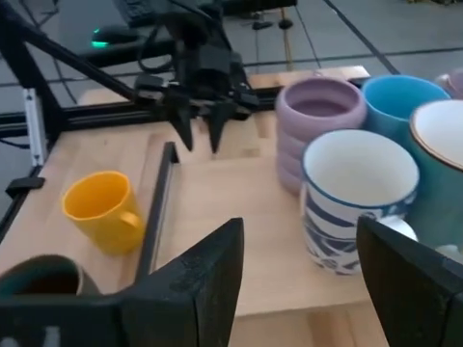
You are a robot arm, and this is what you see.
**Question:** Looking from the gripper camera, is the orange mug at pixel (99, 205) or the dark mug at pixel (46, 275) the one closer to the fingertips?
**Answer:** The dark mug

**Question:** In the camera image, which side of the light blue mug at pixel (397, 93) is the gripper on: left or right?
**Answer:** Left

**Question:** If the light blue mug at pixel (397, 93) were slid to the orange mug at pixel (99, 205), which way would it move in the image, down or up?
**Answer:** Down

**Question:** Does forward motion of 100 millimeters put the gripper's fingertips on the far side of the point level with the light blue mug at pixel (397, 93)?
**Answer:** No

